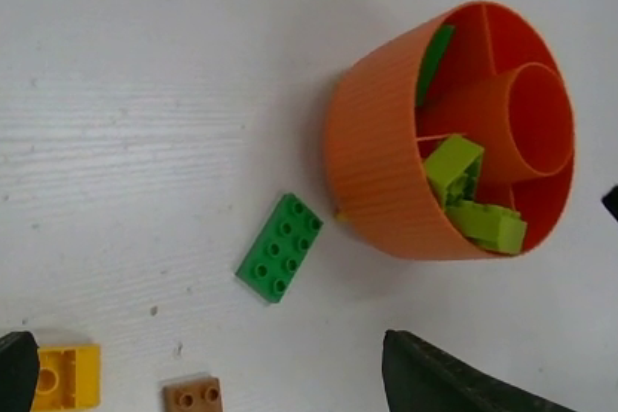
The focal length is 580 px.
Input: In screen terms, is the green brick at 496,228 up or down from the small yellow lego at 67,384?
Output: Up.
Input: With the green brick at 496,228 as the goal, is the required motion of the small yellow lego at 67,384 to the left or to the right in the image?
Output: Right.
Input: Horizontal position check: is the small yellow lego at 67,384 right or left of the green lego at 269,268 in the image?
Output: Left.
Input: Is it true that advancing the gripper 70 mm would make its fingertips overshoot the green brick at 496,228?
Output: No.
